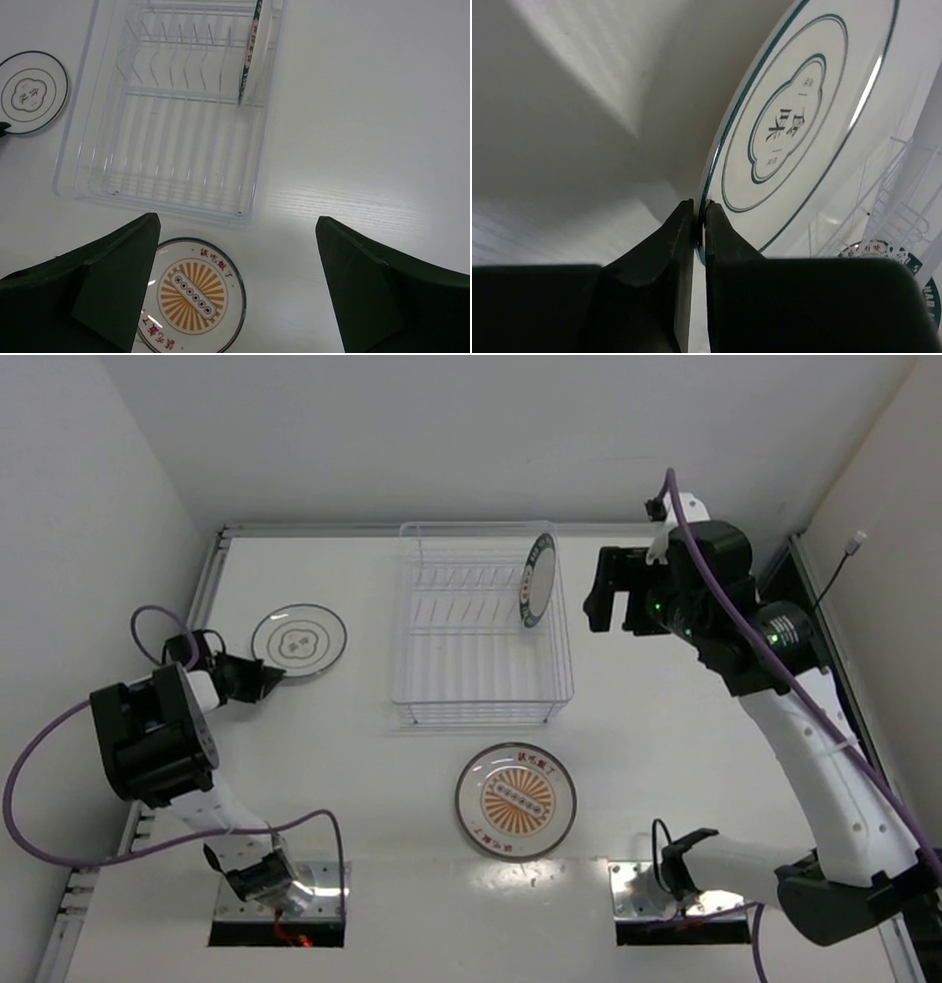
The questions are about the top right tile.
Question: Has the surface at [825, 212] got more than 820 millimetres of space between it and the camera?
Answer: no

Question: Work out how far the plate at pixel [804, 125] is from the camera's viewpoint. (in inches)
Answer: 8.2 inches

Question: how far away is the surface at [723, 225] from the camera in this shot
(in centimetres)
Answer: 10.9 centimetres

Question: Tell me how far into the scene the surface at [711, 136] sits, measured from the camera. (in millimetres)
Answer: 156 millimetres

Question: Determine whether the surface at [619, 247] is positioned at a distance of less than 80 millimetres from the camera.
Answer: no

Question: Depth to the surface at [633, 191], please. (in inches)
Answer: 5.5 inches

